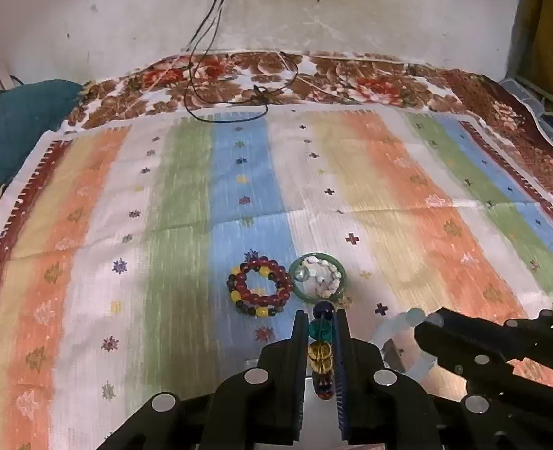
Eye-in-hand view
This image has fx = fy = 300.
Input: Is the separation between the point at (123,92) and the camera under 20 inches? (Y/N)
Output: N
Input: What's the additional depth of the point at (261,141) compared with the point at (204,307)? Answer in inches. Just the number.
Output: 10.8
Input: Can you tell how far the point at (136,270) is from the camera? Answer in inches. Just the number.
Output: 14.9
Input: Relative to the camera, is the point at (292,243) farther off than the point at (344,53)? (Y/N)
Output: N
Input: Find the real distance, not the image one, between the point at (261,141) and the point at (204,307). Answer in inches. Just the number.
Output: 15.4
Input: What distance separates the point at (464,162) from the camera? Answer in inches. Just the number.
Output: 24.1
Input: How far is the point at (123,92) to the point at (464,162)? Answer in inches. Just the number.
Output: 39.0
